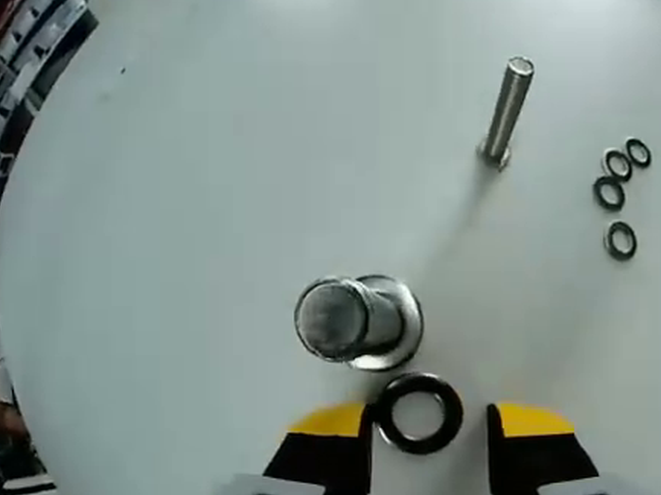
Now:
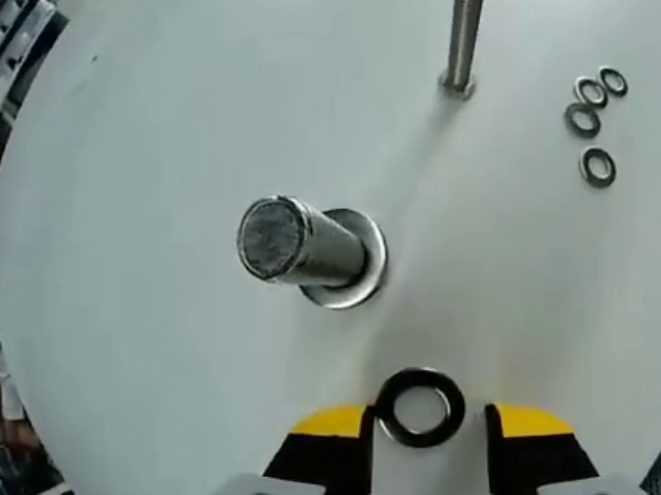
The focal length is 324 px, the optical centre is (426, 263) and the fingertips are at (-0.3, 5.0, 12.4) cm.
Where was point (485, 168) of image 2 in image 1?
[516, 239]
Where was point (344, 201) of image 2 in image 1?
[381, 267]
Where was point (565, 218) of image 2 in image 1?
[588, 290]
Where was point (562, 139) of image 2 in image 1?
[589, 212]
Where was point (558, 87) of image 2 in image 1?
[587, 157]
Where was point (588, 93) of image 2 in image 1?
[614, 165]
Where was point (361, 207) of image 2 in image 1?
[396, 273]
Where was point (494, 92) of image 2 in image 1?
[526, 161]
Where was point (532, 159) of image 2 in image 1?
[560, 232]
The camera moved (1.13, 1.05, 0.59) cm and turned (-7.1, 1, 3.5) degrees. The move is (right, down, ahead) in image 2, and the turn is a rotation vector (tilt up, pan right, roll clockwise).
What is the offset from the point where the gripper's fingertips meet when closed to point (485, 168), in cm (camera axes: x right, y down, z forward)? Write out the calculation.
Match in image 1: (516, 239)
Lens distortion: too large to triangulate
Estimated depth ≈ 13.2 cm
Right of the camera ≈ 2.5 cm
Down from the camera ≈ -4.1 cm
Offset = (right, down, depth) - fingertips = (2.5, -4.1, 13.2) - (-0.3, 5.0, 12.4) = (2.8, -9.1, 0.8) cm
Between the fingers? no
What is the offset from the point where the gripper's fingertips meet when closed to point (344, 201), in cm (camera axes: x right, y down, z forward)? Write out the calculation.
Match in image 1: (381, 267)
Lens distortion: small
With the camera's turn undone = (381, 267) rotated by (7.1, -1, -3.5) degrees = (374, 230)
Shift in x = 374 - 344 = 30 px
Pixels from centre = 374 - 426 = -52 px
Depth = (focal length * move right - pixels from centre * move ahead) / shift = (324 * 1.13 - (-52) * 0.59) / 30 = (366.12 - (-30.68)) / 30 = 396.8 / 30 = 13.2 cm
Right of the camera ≈ -3.5 cm
Down from the camera ≈ -2.6 cm
Offset = (right, down, depth) - fingertips = (-3.5, -2.6, 13.2) - (-0.3, 5.0, 12.4) = (-3.2, -7.6, 0.8) cm
Between the fingers? no
